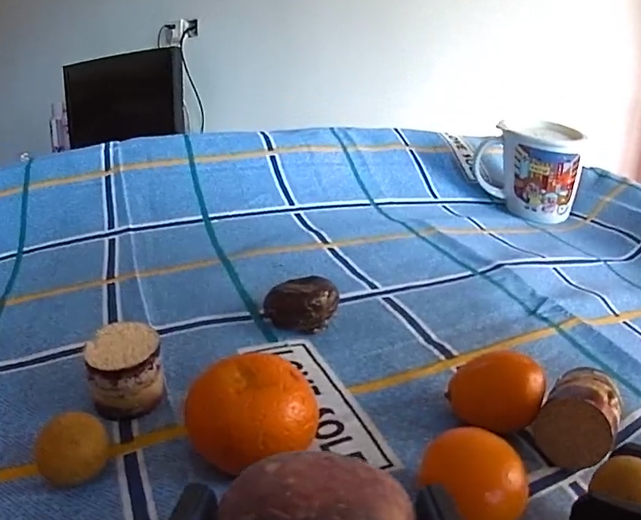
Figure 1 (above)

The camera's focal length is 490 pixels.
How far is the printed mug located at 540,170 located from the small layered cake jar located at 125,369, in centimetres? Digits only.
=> 43.0
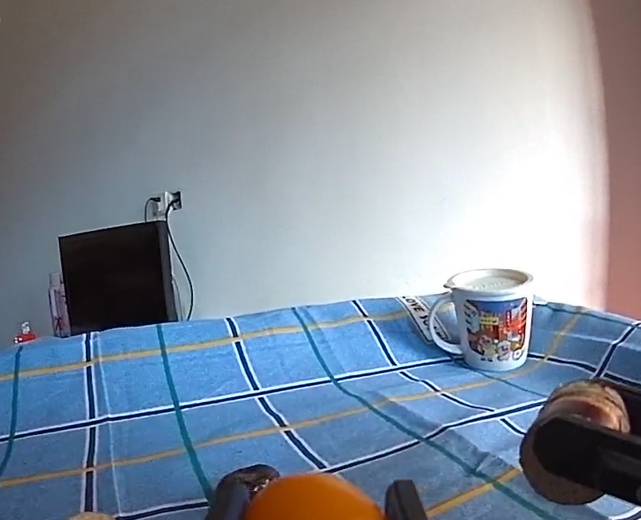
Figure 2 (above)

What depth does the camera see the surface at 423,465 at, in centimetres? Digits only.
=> 29.4
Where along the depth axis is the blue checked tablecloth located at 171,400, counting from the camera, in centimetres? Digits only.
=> 41.7
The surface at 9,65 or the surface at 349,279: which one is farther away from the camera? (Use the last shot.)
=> surface at 9,65
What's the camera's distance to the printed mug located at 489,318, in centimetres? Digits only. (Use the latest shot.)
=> 48.8
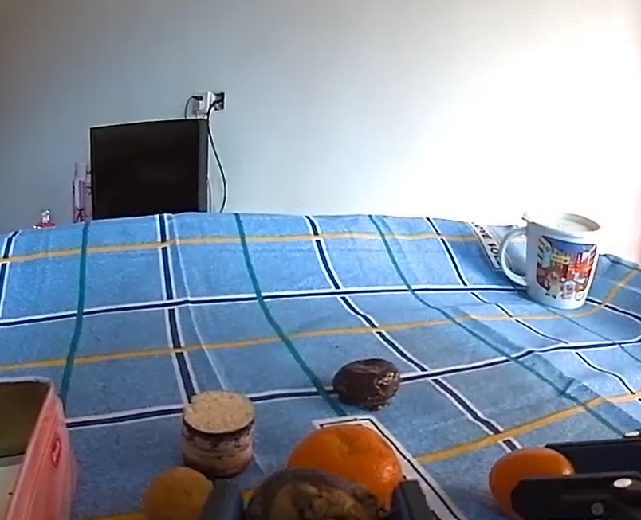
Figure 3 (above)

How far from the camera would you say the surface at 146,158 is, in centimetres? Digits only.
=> 182.3
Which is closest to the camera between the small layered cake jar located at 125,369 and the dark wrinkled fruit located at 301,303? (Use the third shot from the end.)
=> small layered cake jar
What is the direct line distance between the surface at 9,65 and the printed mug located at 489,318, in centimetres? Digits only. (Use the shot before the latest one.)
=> 352.6
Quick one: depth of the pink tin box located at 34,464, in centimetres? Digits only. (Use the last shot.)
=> 13.6
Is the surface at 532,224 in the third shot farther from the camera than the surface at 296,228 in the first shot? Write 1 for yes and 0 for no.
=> 1
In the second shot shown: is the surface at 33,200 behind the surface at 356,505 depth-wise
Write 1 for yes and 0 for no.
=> 1
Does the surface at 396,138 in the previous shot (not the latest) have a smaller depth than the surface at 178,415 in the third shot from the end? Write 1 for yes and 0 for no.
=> 0
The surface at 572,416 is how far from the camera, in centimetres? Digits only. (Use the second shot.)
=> 12.4
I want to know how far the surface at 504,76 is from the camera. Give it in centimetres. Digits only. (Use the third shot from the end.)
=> 114.3
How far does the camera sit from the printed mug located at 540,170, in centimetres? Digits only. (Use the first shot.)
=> 45.5
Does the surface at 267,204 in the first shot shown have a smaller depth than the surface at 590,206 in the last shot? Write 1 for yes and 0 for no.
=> 1
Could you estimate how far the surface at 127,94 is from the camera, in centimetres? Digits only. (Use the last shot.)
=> 212.7
